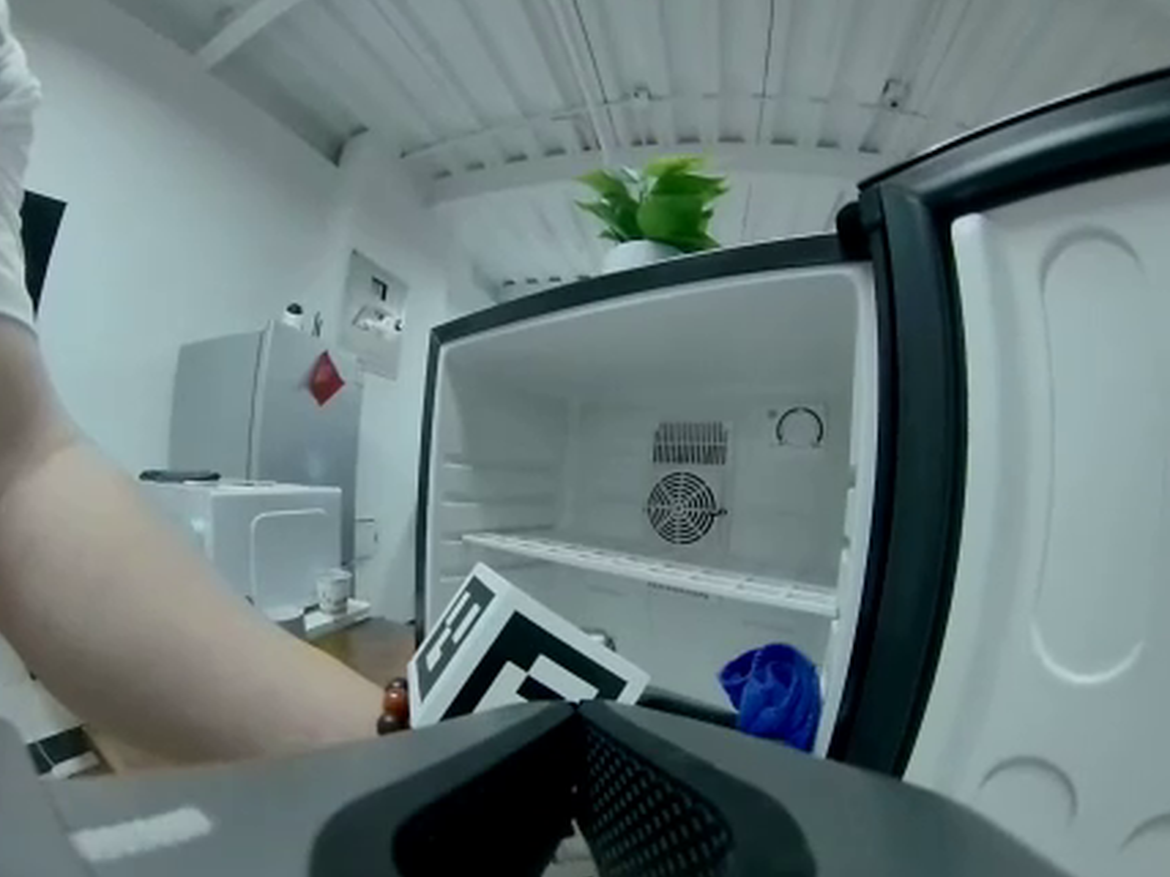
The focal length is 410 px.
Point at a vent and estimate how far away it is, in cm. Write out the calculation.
Pixel: (684, 443)
Edges: (654, 443), (725, 443)
Size in the image = 725 - 654 = 71 px
Actual size ≈ 8.3 cm
Depth = focal length × actual size / size in the image = 410 × 8.3 / 71 = 47.9 cm
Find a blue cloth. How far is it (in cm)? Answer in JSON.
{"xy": [774, 684], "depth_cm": 20.6}
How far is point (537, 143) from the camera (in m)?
1.94
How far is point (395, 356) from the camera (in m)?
2.24
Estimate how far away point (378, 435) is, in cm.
219.6
